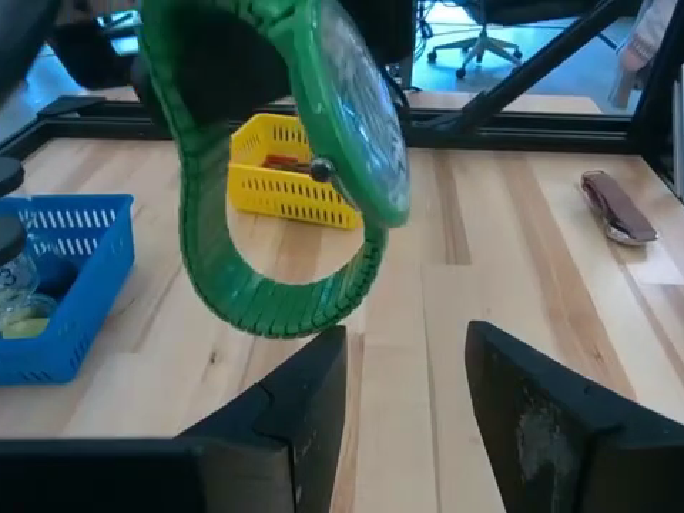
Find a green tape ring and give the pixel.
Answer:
[284,171]

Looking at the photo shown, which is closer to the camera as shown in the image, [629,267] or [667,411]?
[667,411]

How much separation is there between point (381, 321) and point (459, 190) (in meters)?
0.204

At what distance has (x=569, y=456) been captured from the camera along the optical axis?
6.0cm

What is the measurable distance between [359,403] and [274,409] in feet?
0.769

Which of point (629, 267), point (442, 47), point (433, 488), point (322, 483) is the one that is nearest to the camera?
point (322, 483)

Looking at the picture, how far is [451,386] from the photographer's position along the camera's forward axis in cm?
29.6

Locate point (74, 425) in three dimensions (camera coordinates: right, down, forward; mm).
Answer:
(-160, 101, 283)

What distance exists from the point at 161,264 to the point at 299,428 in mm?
369

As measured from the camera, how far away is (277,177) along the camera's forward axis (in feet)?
1.336

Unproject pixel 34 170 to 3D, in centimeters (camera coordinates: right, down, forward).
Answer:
(-33.9, -9.5, 52.8)

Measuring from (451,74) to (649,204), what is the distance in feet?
9.626

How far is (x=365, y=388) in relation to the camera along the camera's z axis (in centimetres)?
29.7

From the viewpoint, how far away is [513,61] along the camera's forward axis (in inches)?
127.18

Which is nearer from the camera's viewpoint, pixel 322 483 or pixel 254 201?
pixel 322 483

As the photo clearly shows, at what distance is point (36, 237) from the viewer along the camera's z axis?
0.374 meters

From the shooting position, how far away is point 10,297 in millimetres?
277

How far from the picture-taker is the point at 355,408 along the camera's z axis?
0.939ft
